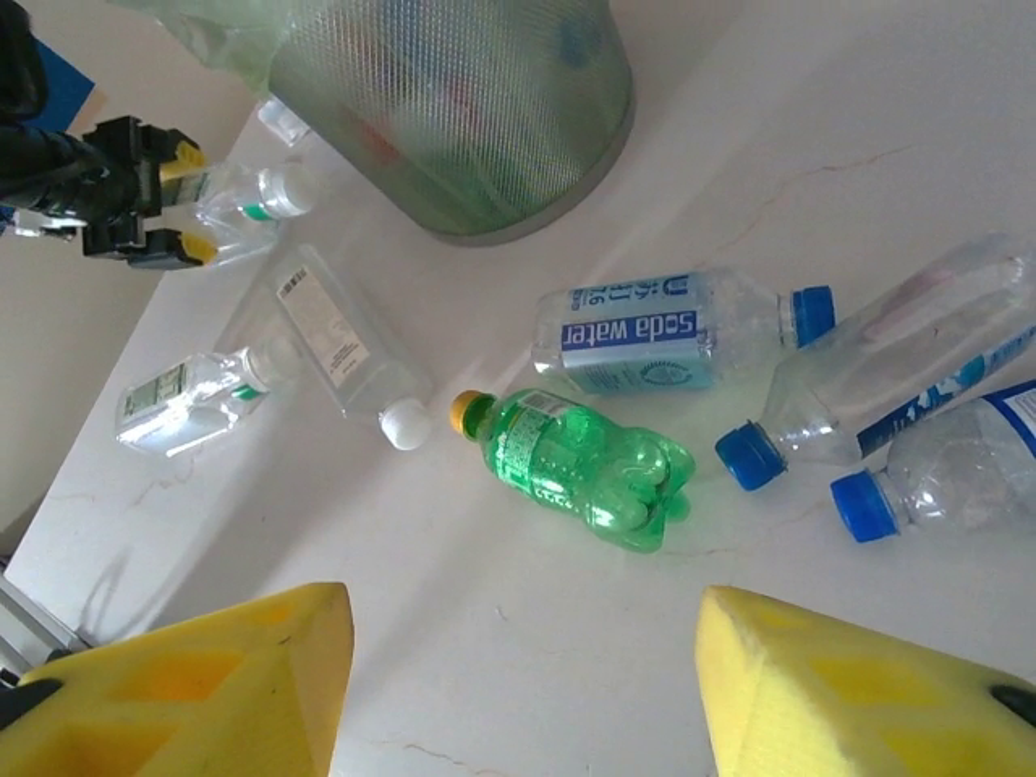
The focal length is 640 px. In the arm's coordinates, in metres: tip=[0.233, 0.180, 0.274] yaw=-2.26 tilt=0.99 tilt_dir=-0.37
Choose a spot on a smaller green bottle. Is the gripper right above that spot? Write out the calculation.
Smaller green bottle: pixel (612, 476)
Spot straight below the gripper: (752, 672)
Offset right in the image ≈ -0.047 m
Offset up in the image ≈ 0.088 m
Image right, in the arm's axes = (cos(yaw), sin(yaw)) = (cos(-2.26), sin(-2.26)) = (-0.636, -0.772)
Image up, in the arm's axes = (-sin(yaw), cos(yaw)) = (0.772, -0.636)
Move = offset right × image right + offset up × image up = -0.047 × (-0.636, -0.772) + 0.088 × (0.772, -0.636) = (0.098, -0.020) m
Goal = tip + move = (0.233, 0.180) + (0.098, -0.020) = (0.331, 0.160) m
Distance to move = √(0.098² + (-0.020)²) = 0.100 m
Lined up (within 0.02 m)? 0.100 ≥ 0.02, so no
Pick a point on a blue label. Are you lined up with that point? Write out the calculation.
Blue label: pixel (983, 365)
Spot straight below the gripper: (752, 672)
Offset right in the image ≈ 0.120 m
Offset up in the image ≈ 0.121 m
Image right, in the arm's axes = (cos(yaw), sin(yaw)) = (cos(-2.26), sin(-2.26)) = (-0.636, -0.772)
Image up, in the arm's axes = (-sin(yaw), cos(yaw)) = (0.772, -0.636)
Move = offset right × image right + offset up × image up = 0.120 × (-0.636, -0.772) + 0.121 × (0.772, -0.636) = (0.017, -0.170) m
Goal = tip + move = (0.233, 0.180) + (0.017, -0.170) = (0.250, 0.010) m
Distance to move = √(0.017² + (-0.170)²) = 0.171 m
Lined up (within 0.02 m)? 0.171 ≥ 0.02, so no
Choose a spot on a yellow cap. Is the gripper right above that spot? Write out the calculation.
Yellow cap: pixel (465, 397)
Spot straight below the gripper: (752, 672)
Offset right in the image ≈ -0.148 m
Offset up in the image ≈ 0.163 m
Image right, in the arm's axes = (cos(yaw), sin(yaw)) = (cos(-2.26), sin(-2.26)) = (-0.636, -0.772)
Image up, in the arm's axes = (-sin(yaw), cos(yaw)) = (0.772, -0.636)
Move = offset right × image right + offset up × image up = -0.148 × (-0.636, -0.772) + 0.163 × (0.772, -0.636) = (0.220, 0.011) m
Goal = tip + move = (0.233, 0.180) + (0.220, 0.011) = (0.453, 0.191) m
Distance to move = √(0.220² + 0.011²) = 0.220 m
Lined up (within 0.02 m)? 0.220 ≥ 0.02, so no
